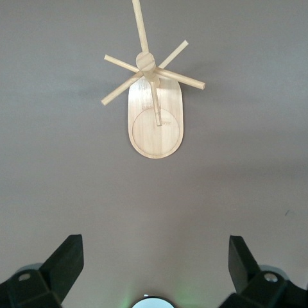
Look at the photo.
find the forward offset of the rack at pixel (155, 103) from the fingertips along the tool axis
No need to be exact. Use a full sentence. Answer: Only counting the approach direction, the rack at pixel (155, 103) is forward of the fingertip plane by 34 cm.
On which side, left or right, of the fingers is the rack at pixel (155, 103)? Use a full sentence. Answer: Relative to the end effector, the rack at pixel (155, 103) falls on the left.
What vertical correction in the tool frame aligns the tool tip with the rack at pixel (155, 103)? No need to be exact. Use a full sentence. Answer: The TCP, moving up or down in the tool frame to center on the rack at pixel (155, 103), needs to go 14 cm up.
